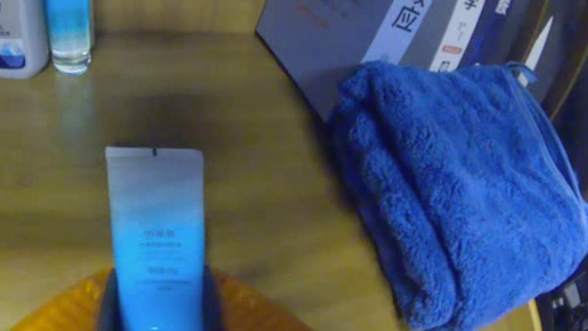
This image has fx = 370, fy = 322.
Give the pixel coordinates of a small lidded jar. I don't see the small lidded jar anywhere in the frame.
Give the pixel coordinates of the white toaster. I can't spot any white toaster.
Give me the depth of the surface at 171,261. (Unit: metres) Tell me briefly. The surface at 171,261 sits about 0.130 m away.
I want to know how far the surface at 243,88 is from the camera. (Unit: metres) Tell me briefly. It's 0.290 m away.
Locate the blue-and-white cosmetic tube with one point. 156,235
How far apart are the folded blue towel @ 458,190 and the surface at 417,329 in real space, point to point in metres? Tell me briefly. Roughly 0.079 m in a straight line.
